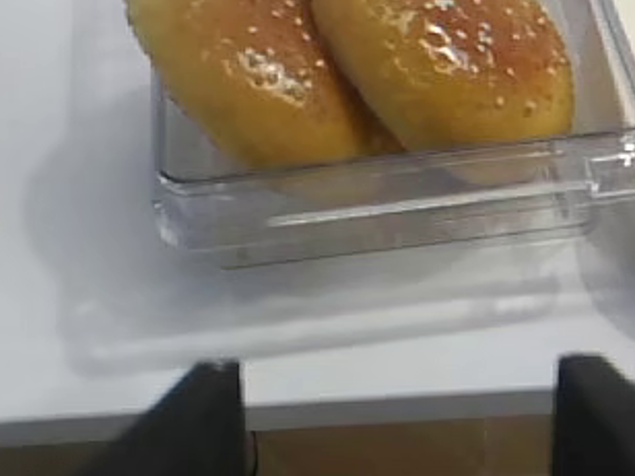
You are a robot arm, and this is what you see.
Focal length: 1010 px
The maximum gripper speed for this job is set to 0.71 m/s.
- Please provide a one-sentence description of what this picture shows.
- Two shiny golden-brown buns sit in a clear plastic container on a white surface, with the dark, blurred fingers of a gripper visible at the bottom edge.
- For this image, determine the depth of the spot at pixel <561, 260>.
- 299 millimetres.
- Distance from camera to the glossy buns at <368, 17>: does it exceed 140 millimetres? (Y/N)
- Y.
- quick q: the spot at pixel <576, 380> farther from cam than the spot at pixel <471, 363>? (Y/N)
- N.
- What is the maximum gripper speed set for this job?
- 0.71 m/s
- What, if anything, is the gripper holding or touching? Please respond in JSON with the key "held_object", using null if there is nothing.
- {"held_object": null}
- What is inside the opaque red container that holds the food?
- The container is clear and colourless rather than opaque red, and it holds bread buns.
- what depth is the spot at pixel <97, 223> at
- 319 millimetres.
